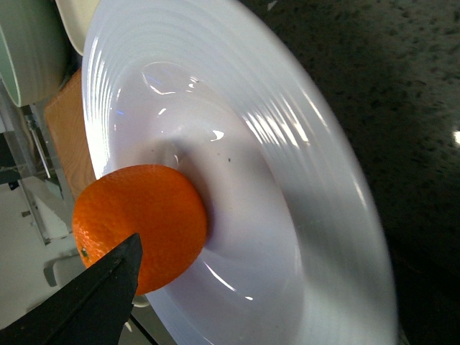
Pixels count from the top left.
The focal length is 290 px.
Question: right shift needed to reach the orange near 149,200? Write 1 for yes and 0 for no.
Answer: 0

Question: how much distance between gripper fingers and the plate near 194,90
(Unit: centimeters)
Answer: About 6.8 cm

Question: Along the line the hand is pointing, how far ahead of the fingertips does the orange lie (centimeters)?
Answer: About 4.0 cm

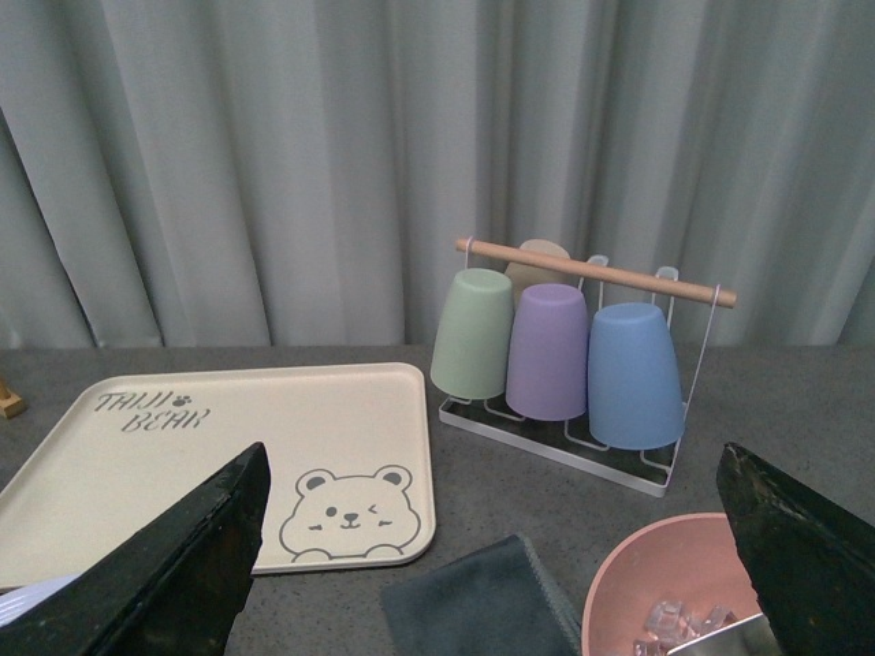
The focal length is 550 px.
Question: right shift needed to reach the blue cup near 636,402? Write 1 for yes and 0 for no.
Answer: 1

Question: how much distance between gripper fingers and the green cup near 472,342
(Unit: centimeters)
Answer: About 38.2 cm

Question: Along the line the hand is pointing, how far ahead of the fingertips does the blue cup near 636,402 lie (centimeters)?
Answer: About 26.5 cm

